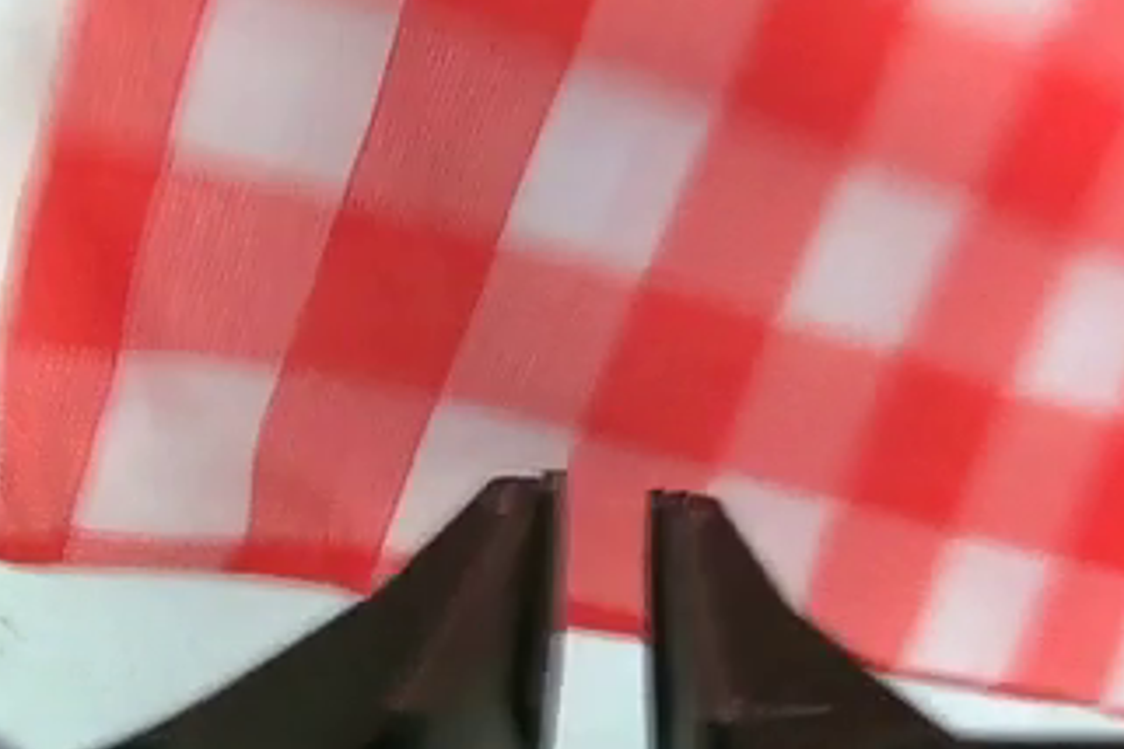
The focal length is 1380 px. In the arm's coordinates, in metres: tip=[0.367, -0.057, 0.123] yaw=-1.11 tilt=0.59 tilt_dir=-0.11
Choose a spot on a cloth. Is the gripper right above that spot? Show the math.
Cloth: at (1003, 36)
Going straight down, the gripper lands at: (423, 252)
Offset right in the image ≈ 0.110 m
Offset up in the image ≈ 0.031 m
Image right, in the arm's axes = (cos(yaw), sin(yaw)) = (cos(-1.11), sin(-1.11)) = (0.445, -0.896)
Image up, in the arm's axes = (-sin(yaw), cos(yaw)) = (0.896, 0.445)
Move = offset right × image right + offset up × image up = 0.110 × (0.445, -0.896) + 0.031 × (0.896, 0.445) = (0.077, -0.085) m
Target = tip + move = (0.367, -0.057) + (0.077, -0.085) = (0.444, -0.142) m
Length of the move = √(0.077² + (-0.085)²) = 0.115 m
Lined up (within 0.02 m)? 0.115 ≥ 0.02, so no
